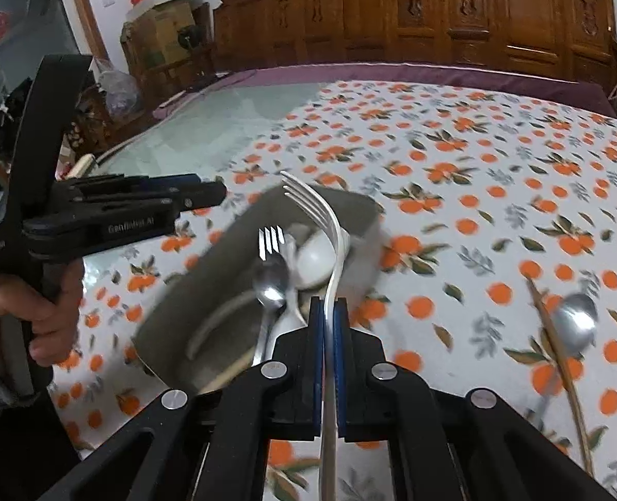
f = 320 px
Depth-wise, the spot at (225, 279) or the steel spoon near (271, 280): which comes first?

the steel spoon near (271, 280)

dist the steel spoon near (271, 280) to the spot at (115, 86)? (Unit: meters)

around 1.953 m

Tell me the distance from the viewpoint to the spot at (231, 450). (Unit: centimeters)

around 5.6 cm

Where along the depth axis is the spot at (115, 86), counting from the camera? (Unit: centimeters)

around 147.6 cm

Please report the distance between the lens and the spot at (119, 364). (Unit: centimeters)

around 26.1 cm

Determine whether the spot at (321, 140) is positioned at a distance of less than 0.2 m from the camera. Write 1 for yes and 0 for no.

0

